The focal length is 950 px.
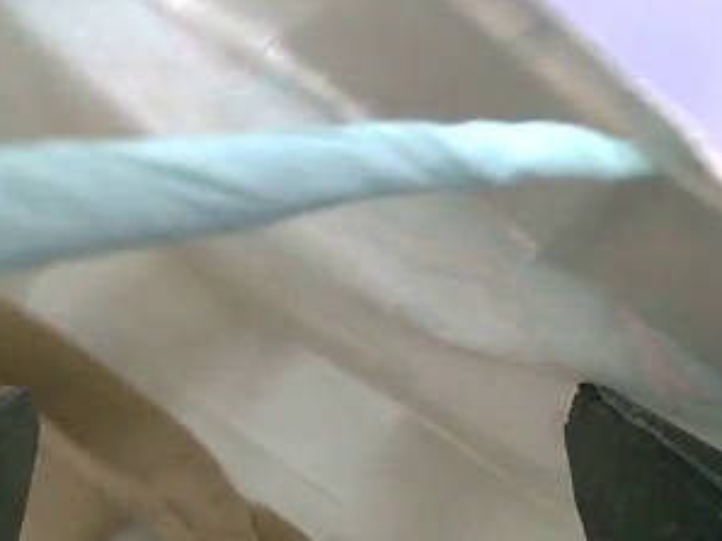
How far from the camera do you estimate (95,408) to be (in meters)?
0.259

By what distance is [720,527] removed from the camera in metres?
0.099

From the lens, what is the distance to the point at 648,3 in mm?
406

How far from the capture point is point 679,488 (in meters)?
0.110

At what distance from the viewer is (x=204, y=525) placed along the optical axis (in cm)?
25.6

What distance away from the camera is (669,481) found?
4.48 inches

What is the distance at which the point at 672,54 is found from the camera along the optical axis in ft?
1.334
